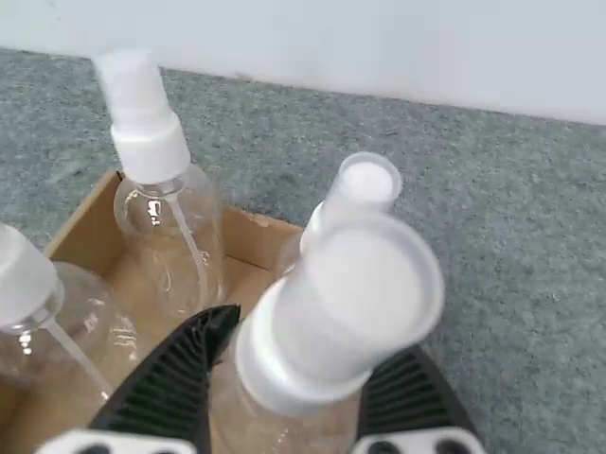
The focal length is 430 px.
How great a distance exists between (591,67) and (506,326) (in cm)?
23.3

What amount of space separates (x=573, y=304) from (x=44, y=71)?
42.5cm

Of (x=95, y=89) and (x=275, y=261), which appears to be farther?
(x=95, y=89)

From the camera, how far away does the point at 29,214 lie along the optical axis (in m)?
0.270

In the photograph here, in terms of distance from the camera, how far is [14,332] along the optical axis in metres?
0.133

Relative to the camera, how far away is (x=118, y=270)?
255mm

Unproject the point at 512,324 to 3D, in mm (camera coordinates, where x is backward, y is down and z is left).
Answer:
(-263, 60, -123)

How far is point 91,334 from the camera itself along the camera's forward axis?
156 millimetres

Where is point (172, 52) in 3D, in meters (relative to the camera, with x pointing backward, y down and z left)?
(-0.352, -0.144, 0.114)

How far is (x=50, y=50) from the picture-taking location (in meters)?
0.353

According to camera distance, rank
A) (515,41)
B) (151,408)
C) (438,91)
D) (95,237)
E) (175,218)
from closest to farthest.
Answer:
1. (151,408)
2. (175,218)
3. (95,237)
4. (515,41)
5. (438,91)

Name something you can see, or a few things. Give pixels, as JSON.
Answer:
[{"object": "capped bottle", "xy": [327, 313]}]

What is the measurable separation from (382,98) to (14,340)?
31.8 centimetres

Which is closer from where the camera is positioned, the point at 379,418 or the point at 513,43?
the point at 379,418

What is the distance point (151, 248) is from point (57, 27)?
25.8cm

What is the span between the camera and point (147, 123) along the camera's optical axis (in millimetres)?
149

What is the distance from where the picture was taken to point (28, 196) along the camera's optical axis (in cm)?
27.7

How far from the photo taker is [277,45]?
343 millimetres
